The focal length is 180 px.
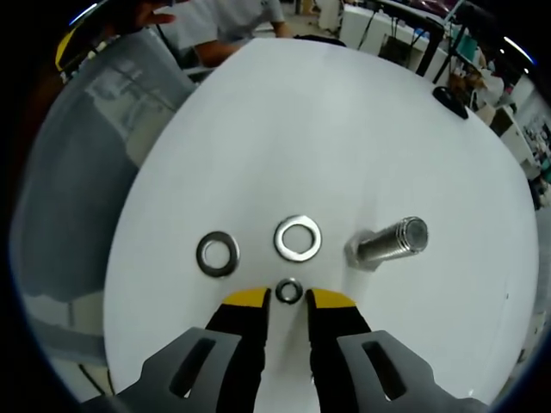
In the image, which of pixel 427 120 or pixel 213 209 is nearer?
pixel 213 209

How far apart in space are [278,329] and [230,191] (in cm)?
11.5

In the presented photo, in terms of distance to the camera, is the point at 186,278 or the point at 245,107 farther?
the point at 245,107

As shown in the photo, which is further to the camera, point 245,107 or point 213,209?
point 245,107

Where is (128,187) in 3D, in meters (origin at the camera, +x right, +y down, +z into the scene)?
(-0.241, -0.035, 0.209)

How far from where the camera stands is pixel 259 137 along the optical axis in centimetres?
16.6

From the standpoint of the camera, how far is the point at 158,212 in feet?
0.465

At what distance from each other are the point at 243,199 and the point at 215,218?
27 mm

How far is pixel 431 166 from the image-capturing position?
0.155m

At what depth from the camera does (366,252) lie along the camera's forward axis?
0.105 metres

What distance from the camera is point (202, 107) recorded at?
0.188 m

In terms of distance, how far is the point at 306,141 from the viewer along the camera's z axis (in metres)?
0.163

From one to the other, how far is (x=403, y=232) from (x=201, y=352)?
9.7 centimetres

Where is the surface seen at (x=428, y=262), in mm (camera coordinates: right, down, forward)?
(132, 48, 121)

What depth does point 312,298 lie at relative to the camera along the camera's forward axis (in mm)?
95

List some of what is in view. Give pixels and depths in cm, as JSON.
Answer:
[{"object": "small washer", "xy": [289, 292], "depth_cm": 12.0}, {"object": "desk", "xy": [345, 129], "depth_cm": 16.8}, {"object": "upright bolt", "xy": [387, 243], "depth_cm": 8.1}]

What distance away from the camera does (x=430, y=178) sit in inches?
5.89

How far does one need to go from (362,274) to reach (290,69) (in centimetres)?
28.0
